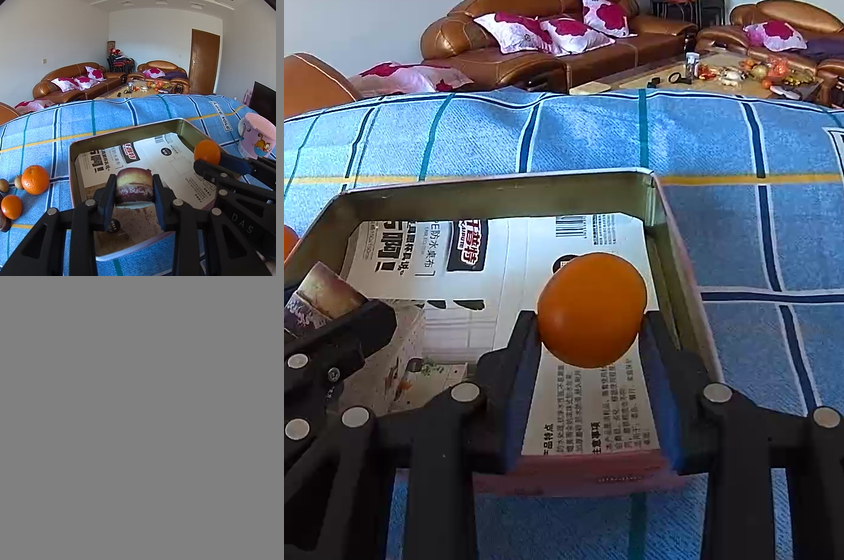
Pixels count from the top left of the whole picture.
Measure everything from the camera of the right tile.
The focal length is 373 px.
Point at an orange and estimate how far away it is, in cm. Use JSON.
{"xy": [591, 310], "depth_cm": 10.8}
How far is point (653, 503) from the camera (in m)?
0.11
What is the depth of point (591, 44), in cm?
224.3
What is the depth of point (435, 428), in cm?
6.4
